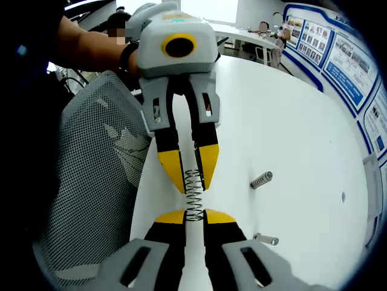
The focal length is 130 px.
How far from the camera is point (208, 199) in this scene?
0.20 m

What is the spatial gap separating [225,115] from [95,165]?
0.29 meters

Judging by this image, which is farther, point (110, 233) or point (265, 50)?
point (265, 50)

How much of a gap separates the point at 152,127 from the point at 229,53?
3.31 metres

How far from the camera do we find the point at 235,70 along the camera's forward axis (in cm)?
42.3

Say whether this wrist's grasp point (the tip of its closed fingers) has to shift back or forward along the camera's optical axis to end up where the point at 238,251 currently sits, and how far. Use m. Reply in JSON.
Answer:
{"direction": "back", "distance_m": 0.081}

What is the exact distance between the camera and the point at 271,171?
0.22 meters

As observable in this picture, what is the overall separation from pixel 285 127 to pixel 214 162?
0.929 feet

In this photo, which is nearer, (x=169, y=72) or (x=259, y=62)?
(x=169, y=72)

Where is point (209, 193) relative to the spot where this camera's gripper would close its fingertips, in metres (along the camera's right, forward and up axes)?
(0.017, 0.077, -0.010)

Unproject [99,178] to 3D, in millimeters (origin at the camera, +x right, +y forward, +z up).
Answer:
(-155, 161, -45)

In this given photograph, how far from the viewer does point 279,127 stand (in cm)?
28.1

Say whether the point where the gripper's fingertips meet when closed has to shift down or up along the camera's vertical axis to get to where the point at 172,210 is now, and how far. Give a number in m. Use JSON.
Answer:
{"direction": "down", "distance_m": 0.034}

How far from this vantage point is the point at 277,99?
0.34 metres

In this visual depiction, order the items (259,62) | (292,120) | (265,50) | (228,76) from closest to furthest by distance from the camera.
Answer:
1. (292,120)
2. (228,76)
3. (265,50)
4. (259,62)

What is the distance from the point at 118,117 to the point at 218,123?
0.18 m

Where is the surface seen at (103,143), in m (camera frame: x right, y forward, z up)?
(-0.154, 0.173, 0.011)

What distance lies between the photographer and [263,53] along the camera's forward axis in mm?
1416

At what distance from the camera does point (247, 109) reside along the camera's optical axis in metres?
0.30

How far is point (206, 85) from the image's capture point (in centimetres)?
12.5

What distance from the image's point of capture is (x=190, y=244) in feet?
0.52

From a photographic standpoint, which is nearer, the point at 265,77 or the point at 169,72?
the point at 169,72

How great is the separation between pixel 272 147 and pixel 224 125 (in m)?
0.12

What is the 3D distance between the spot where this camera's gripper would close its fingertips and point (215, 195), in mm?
81

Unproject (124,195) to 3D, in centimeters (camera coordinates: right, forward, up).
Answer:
(-13.4, 20.2, -8.6)

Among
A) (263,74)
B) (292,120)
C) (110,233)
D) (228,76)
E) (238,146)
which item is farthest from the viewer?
(263,74)

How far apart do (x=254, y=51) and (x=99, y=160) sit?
8.158 ft
